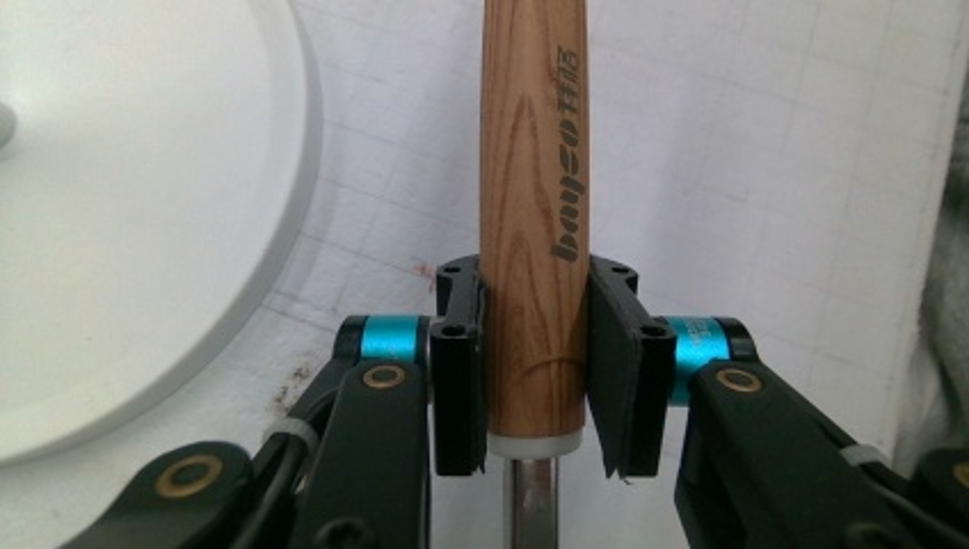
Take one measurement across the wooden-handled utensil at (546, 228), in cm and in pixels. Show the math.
Actual size ≈ 2.0 cm
Endpoints: (481, 228), (588, 228)
Size in pixels = 588 − 481 = 107 px
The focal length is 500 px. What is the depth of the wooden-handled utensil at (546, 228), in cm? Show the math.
Depth = focal length × actual size / size in pixels = 500 × 2.0 / 107 = 9.3 cm
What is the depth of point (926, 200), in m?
0.16
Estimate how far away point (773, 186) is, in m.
0.16
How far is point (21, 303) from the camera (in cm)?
14.8
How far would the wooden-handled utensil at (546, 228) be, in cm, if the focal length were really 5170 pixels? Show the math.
Depth = focal length × actual size / size in pixels = 5170 × 2.0 / 107 = 96.6 cm
